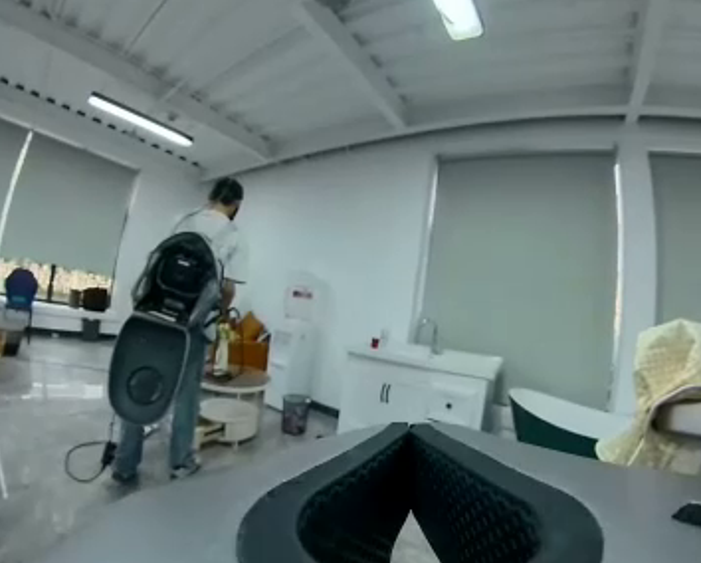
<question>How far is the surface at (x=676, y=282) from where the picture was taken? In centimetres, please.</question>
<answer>135 cm</answer>
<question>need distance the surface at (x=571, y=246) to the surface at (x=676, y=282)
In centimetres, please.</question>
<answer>83 cm</answer>
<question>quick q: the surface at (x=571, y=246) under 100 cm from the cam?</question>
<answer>No</answer>
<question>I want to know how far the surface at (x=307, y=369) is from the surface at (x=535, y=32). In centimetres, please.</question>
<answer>323 cm</answer>
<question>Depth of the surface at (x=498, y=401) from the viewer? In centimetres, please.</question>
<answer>200 cm</answer>
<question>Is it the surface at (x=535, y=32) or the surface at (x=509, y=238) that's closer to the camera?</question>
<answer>The surface at (x=535, y=32)</answer>
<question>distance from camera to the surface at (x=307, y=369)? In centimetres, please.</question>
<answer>278 cm</answer>
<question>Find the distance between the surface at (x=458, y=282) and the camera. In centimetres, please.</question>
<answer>231 cm</answer>
